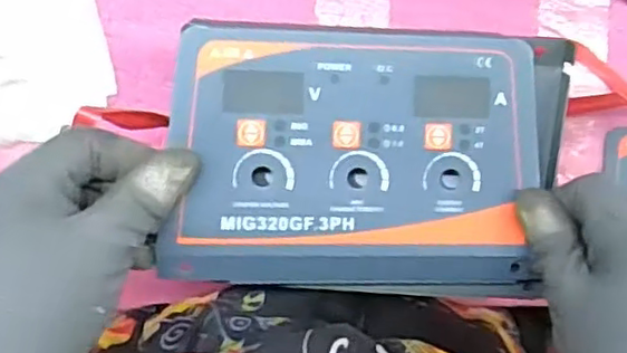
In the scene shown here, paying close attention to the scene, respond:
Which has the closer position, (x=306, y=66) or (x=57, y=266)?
(x=57, y=266)

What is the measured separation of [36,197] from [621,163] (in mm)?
411

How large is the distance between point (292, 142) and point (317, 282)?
0.078 metres

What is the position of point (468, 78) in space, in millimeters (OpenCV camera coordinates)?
(79, -50, 358)

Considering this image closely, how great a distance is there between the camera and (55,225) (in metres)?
0.321

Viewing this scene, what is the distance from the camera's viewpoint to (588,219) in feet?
1.069

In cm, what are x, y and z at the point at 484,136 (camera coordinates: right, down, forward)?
(8.8, -2.0, 36.0)

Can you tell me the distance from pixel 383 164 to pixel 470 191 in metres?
0.047

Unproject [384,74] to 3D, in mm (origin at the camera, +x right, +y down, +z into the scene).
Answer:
(36, -51, 357)

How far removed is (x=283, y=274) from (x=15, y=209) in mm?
131

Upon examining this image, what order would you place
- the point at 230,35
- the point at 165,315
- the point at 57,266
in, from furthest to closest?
the point at 165,315, the point at 230,35, the point at 57,266

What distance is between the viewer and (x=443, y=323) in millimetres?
428

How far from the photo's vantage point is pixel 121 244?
1.091 feet

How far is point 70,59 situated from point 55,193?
217 mm

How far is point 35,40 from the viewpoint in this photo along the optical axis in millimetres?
510

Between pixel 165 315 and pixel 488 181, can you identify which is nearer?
pixel 488 181

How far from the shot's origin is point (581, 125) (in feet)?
1.738

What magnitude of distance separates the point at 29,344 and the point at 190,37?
0.152 metres

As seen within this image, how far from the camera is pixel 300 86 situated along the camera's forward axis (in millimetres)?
356

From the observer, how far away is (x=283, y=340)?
36.3cm

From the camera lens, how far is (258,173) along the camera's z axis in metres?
0.363

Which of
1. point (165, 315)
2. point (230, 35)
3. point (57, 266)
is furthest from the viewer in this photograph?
point (165, 315)
